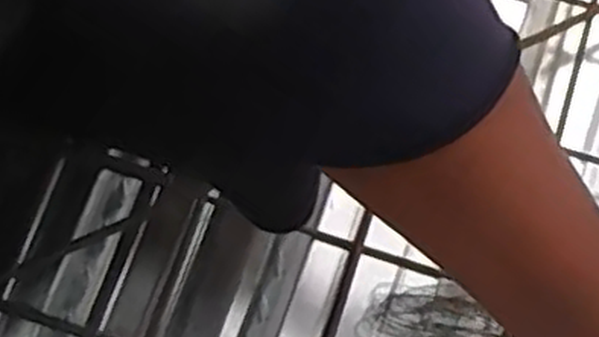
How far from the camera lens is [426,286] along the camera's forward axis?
80.8 centimetres

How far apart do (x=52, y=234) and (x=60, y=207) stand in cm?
2.8

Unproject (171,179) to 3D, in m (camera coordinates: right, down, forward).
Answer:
(-0.124, 0.011, 0.825)

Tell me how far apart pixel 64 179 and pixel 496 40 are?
587mm

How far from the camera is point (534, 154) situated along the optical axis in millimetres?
344

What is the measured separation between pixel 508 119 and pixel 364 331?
0.506m

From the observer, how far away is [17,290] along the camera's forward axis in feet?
2.553

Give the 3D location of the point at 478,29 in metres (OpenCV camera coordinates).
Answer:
(0.070, -0.054, 0.339)

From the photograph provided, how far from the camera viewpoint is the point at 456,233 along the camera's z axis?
34.9cm

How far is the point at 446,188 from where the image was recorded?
34.0 cm

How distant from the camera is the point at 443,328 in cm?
79.1

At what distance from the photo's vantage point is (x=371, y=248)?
826 millimetres

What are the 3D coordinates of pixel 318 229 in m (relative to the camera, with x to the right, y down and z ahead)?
(0.018, 0.060, 0.824)

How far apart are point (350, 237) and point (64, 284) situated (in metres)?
0.283

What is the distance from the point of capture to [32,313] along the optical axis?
2.583ft

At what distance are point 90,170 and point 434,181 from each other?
55.9 centimetres

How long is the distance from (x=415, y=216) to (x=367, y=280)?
0.473 metres

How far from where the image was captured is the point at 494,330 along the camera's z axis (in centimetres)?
80.3
